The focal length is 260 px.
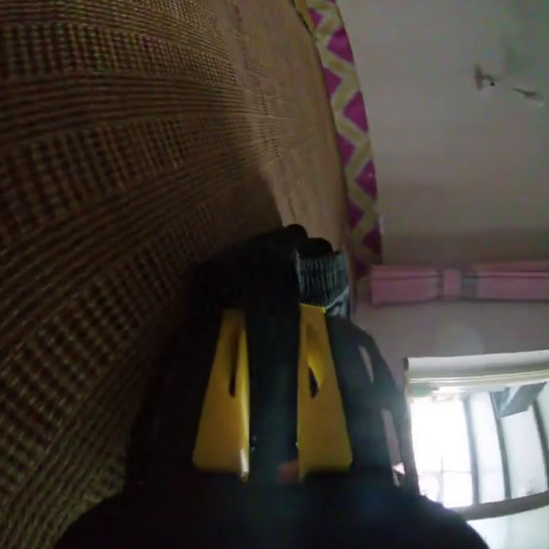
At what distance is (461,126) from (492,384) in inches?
59.85

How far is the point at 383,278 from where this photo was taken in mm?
1529

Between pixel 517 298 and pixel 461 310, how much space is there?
0.468 m

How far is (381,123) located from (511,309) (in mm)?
1407

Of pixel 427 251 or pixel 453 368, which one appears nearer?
pixel 453 368

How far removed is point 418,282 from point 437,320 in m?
0.259

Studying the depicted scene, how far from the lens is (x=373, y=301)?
5.265ft

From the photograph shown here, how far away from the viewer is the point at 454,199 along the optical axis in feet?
4.777

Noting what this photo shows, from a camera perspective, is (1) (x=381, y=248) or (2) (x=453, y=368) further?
(1) (x=381, y=248)

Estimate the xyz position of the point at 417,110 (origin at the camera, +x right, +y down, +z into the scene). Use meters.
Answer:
(0.818, -0.989, 1.271)

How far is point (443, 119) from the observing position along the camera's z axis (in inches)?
48.88

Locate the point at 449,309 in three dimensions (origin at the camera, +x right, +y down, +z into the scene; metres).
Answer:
(1.086, 0.188, 1.417)

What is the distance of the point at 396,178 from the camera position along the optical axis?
1.530 metres

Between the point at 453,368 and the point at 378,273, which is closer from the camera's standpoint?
the point at 453,368

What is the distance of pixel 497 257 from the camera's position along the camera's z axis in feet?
4.928

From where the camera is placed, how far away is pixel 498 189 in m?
1.300

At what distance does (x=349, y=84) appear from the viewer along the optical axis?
130.7 cm

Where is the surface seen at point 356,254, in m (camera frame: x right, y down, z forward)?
(0.578, -0.149, 1.825)

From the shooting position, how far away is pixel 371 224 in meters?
1.720

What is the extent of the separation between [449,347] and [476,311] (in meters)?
0.380

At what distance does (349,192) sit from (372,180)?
0.170 meters
